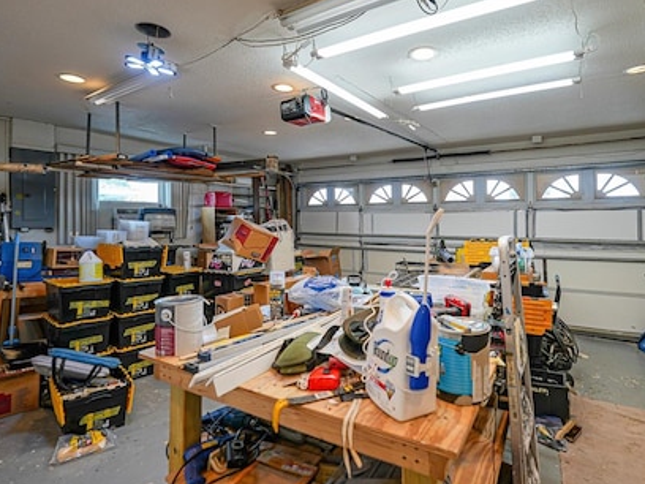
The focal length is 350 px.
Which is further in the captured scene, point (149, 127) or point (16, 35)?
point (149, 127)

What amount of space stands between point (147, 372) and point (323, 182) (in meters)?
4.63

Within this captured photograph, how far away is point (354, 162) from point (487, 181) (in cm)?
258

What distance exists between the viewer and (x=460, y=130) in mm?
4508

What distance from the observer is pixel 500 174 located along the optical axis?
5.20m

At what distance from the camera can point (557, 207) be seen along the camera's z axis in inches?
186

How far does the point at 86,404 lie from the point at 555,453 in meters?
3.43

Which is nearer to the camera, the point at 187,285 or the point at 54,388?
the point at 54,388

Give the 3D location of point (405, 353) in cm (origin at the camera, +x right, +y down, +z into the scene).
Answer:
(24, 31, 98)

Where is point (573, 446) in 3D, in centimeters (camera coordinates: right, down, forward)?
(185, 149, 245)

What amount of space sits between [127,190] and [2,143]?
53.5 inches

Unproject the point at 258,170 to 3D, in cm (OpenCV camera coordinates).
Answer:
(-59, -74, 363)

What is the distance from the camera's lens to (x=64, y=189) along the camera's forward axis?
5.00 m

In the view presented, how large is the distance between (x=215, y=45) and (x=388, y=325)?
7.38ft

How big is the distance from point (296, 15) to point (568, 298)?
5126 millimetres

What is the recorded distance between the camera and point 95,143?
17.4 ft

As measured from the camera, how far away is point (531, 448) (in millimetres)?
1735

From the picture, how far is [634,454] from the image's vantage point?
90.9 inches

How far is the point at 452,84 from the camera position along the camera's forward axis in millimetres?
2843

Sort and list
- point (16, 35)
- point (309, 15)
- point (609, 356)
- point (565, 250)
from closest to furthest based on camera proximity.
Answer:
1. point (309, 15)
2. point (16, 35)
3. point (609, 356)
4. point (565, 250)

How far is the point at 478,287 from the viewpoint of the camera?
1.78 meters

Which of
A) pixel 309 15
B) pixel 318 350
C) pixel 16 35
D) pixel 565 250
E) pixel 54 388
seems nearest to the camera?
pixel 318 350

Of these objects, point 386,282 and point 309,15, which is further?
point 386,282
